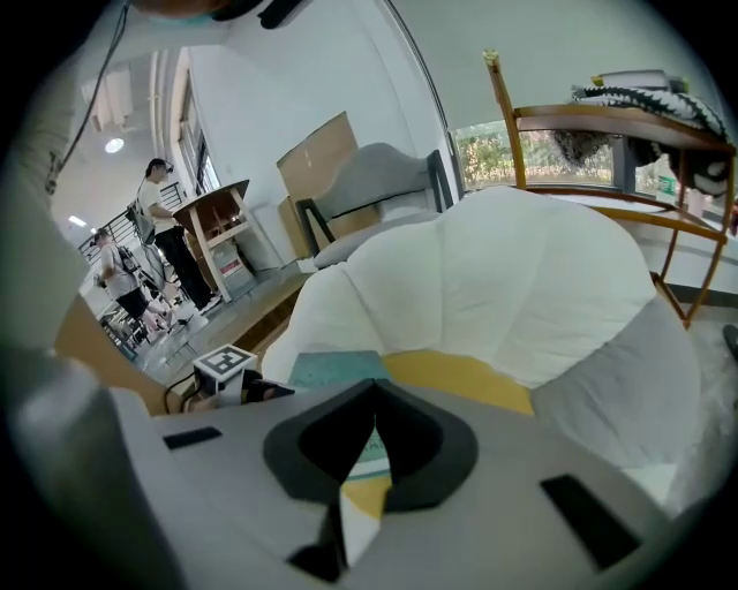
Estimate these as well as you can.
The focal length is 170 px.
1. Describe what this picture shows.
A fisheye view over a gripper's dark jaws shows a large puffy white cushion in a bright room, with furniture around it and people standing in the background.
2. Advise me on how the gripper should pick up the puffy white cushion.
Pinch a fold of the soft fabric gently and lift slowly so that it doesn't slip or snag.
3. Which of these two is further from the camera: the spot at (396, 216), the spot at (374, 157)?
the spot at (396, 216)
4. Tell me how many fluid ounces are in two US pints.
Two US pints are 32 US fluid ounces.
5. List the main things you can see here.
There's a puffy white cushion, a grey chair, a wooden rack or chair frame, cardboard, a small white block with a black-and-white marker pattern, a tall wooden table, two people and the gripper's jaws.
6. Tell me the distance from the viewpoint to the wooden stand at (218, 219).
about 1.45 m
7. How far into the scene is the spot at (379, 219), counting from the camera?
about 0.90 m
